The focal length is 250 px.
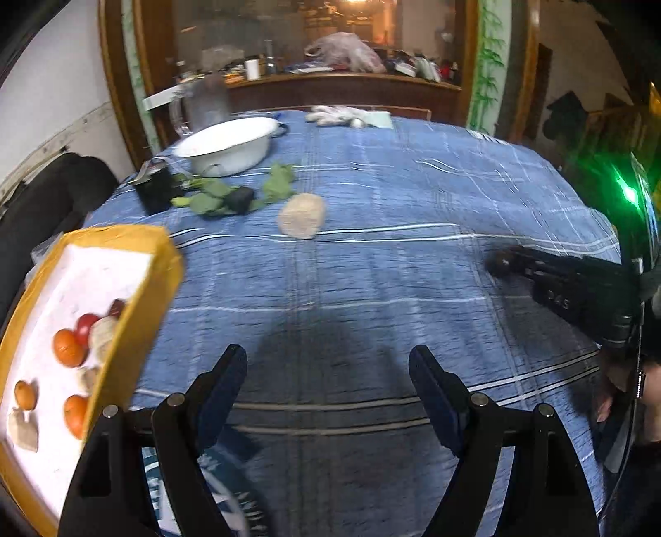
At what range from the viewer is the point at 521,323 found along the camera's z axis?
16.0cm

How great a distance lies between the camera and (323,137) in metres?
0.377

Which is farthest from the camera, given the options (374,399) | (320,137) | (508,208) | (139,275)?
(320,137)

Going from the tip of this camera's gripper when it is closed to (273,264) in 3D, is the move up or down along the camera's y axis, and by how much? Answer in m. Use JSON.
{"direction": "up", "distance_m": 0.047}

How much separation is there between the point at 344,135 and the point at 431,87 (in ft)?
1.779

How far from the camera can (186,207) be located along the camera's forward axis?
0.260 meters

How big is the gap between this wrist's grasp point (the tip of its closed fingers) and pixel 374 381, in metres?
0.040

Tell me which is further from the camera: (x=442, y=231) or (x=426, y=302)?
(x=442, y=231)

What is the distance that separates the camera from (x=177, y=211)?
25.7 cm

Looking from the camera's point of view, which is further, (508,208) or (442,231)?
(508,208)

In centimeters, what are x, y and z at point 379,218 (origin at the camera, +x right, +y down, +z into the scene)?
(4.9, -5.8, 23.6)

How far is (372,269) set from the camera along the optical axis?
0.195 m

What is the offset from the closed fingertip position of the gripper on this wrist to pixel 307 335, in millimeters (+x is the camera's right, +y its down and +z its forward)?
(-13, 2, 33)

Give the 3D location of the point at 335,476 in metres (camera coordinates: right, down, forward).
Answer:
(0.004, 0.106, 0.107)

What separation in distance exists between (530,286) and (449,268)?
0.089 meters

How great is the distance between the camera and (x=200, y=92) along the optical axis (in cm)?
30.5

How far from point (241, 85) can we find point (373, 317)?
0.873m

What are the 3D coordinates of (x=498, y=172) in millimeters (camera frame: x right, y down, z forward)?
(277, -173, 320)

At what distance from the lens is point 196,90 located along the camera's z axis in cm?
30.0

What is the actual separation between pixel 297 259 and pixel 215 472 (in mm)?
166

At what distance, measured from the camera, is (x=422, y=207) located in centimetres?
24.8

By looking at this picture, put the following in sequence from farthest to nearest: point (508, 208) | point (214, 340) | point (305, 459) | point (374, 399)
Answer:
point (508, 208)
point (214, 340)
point (374, 399)
point (305, 459)

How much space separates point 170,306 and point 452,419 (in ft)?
0.671

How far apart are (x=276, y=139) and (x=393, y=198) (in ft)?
0.854

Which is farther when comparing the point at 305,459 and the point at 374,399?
the point at 374,399

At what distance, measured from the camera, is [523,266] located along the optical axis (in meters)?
0.171

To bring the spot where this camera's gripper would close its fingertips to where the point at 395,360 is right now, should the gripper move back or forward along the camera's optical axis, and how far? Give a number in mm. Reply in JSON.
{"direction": "forward", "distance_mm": 19}
